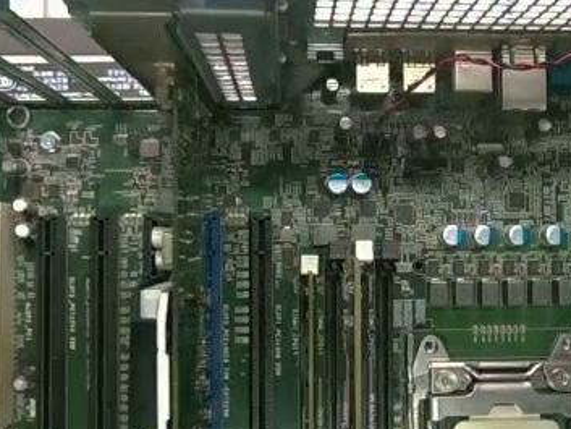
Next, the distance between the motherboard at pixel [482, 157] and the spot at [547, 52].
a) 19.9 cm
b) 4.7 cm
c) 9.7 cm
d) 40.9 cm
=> b
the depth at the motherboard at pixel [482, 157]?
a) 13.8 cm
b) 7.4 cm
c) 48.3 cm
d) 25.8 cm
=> d
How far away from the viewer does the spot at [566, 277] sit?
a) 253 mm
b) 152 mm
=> a
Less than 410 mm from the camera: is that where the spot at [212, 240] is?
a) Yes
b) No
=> a
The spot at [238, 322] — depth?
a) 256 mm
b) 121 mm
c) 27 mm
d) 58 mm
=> a
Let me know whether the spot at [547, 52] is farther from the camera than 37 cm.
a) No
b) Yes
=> a
